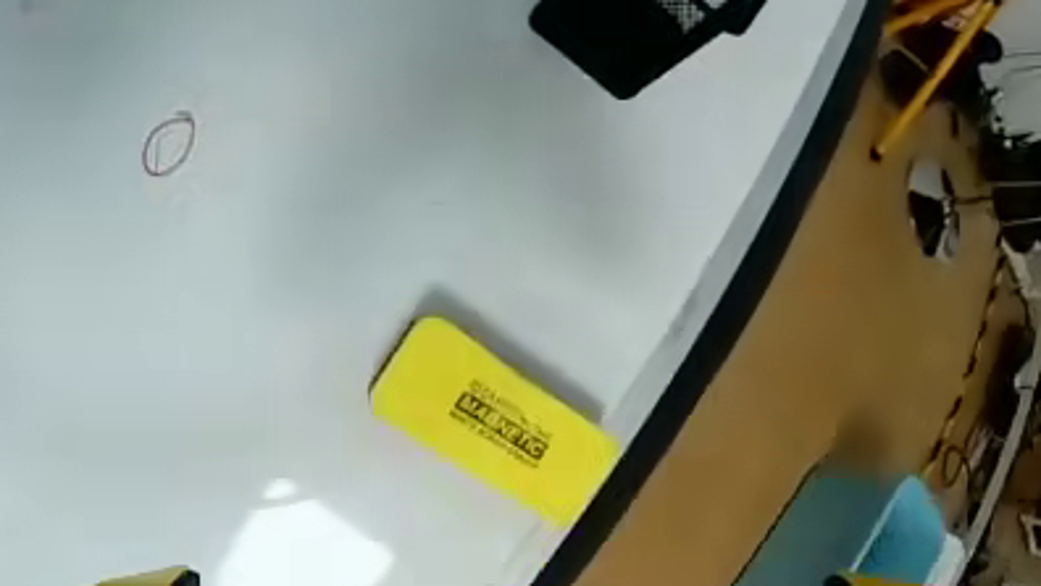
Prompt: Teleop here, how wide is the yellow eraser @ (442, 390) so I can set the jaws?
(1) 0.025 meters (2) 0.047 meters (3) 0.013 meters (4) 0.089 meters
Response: 2

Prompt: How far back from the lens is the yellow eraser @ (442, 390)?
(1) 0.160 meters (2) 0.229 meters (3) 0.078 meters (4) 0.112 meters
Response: 2

